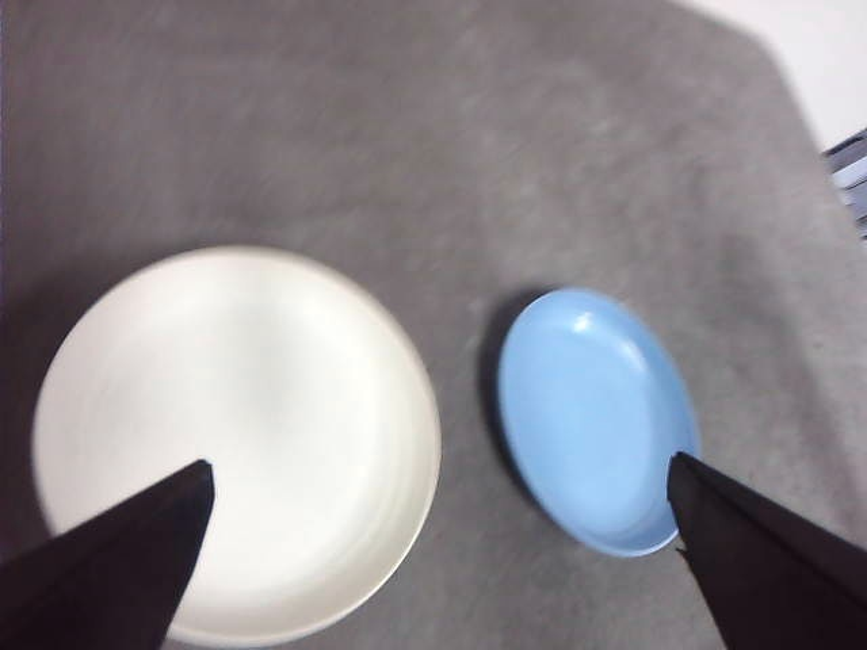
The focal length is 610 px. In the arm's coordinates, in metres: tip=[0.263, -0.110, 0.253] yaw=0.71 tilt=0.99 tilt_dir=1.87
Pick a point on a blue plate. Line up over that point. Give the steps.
Blue plate: pixel (596, 419)
Where the gripper would land: (203, 591)
Gap right in the picture ≈ 0.269 m
Gap up in the picture ≈ 0.137 m
Picture right, in the arm's axes = (cos(yaw), sin(yaw)) = (cos(0.71), sin(0.71)) = (0.758, 0.652)
Picture up, in the arm's axes = (-sin(yaw), cos(yaw)) = (-0.652, 0.758)
Move = gap right × picture right + gap up × picture up = 0.269 × (0.758, 0.652) + 0.137 × (-0.652, 0.758) = (0.115, 0.279) m
New position = tip + move = (0.263, -0.110) + (0.115, 0.279) = (0.378, 0.169) m
Length of the move = √(0.115² + 0.279²) = 0.302 m
Lined up before moving (within 0.02 m)? 0.302 ≥ 0.02, so no
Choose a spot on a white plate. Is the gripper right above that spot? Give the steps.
White plate: pixel (237, 439)
Where the gripper would land: (203, 591)
Gap right in the picture ≈ 0.004 m
Gap up in the picture ≈ 0.075 m
Picture right, in the arm's axes = (cos(yaw), sin(yaw)) = (cos(0.71), sin(0.71)) = (0.758, 0.652)
Picture up, in the arm's axes = (-sin(yaw), cos(yaw)) = (-0.652, 0.758)
Move = gap right × picture right + gap up × picture up = 0.004 × (0.758, 0.652) + 0.075 × (-0.652, 0.758) = (-0.046, 0.059) m
New position = tip + move = (0.263, -0.110) + (-0.046, 0.059) = (0.217, -0.051) m
Length of the move = √((-0.046)² + 0.059²) = 0.075 m
Lined up (within 0.02 m)? 0.075 ≥ 0.02, so no
